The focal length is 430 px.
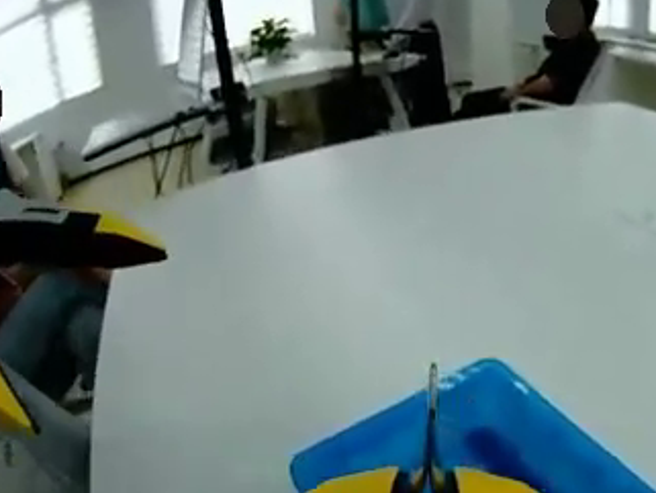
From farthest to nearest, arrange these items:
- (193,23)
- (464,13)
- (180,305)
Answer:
(464,13) > (193,23) > (180,305)

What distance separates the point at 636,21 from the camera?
416.3 centimetres

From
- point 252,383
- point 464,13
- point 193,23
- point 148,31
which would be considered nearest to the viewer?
point 252,383

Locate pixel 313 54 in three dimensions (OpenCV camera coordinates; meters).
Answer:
(-0.158, -1.424, 3.010)

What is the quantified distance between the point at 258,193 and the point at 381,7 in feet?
4.686

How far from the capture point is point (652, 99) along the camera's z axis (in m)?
2.534

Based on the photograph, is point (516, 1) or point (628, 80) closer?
point (628, 80)

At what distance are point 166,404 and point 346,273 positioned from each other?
20.4cm

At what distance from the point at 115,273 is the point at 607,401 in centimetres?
52.6

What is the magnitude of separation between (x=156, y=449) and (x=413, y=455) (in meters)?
0.177

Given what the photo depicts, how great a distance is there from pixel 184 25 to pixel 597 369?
1.038m

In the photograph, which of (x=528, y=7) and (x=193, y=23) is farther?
(x=528, y=7)

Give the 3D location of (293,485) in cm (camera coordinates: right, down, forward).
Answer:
(-2.6, 13.8, 22.5)

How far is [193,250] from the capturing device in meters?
0.504

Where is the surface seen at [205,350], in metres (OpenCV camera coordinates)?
(-0.105, 0.085, 0.345)

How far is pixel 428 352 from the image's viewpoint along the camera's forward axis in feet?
0.987

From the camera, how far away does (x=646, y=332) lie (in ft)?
0.862

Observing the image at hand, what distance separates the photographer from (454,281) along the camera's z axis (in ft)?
1.207

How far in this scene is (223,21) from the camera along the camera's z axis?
84.7cm

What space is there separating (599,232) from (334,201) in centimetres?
32.6

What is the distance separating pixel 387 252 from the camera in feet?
1.408

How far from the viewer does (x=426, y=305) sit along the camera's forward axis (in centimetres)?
34.7

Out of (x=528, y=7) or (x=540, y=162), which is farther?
(x=528, y=7)
